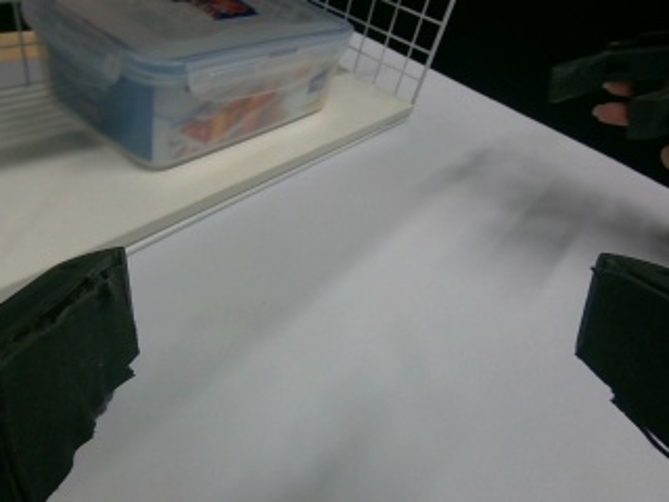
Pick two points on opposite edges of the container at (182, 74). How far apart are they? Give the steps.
Physical size ≈ 19.0 cm
Edges: (53, 84), (329, 84)
Size in the image = 329 - 53 = 276 px
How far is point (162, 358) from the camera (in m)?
0.196
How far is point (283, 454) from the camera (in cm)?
17.8
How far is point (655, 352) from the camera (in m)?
0.072
